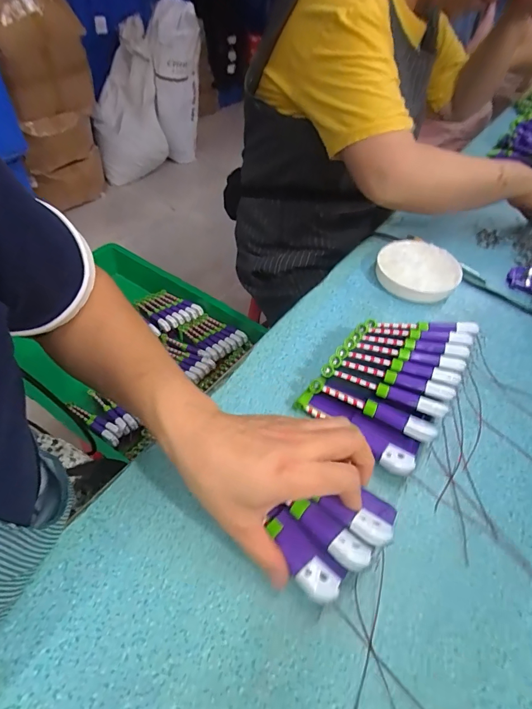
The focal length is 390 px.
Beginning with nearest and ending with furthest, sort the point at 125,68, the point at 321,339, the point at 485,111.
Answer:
the point at 321,339, the point at 485,111, the point at 125,68

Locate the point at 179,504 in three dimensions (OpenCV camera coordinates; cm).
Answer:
(-7.1, 12.5, 32.1)

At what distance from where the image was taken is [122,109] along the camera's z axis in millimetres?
2237

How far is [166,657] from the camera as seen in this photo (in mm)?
255

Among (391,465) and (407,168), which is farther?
(407,168)

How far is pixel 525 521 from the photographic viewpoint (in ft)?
1.080

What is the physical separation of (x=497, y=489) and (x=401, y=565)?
12.2 centimetres

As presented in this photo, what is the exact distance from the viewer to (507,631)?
27.8cm

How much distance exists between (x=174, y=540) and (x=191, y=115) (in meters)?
2.633

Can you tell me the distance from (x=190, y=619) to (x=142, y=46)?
262.0 centimetres

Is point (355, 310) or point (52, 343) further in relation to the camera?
point (355, 310)

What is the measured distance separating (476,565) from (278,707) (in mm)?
179

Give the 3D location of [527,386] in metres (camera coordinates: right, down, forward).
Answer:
(0.289, 0.035, 0.428)

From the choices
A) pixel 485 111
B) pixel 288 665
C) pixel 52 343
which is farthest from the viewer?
pixel 485 111

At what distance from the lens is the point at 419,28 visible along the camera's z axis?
0.653 metres

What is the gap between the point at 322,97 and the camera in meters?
0.547

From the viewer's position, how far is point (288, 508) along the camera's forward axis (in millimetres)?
299

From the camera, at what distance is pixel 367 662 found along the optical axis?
260mm

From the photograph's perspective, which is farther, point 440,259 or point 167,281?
point 167,281

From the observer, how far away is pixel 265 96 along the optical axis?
662mm

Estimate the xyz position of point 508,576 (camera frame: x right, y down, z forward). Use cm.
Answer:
(18.8, 17.3, 30.1)

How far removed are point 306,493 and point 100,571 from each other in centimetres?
16.7

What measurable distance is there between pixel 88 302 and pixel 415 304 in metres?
0.388
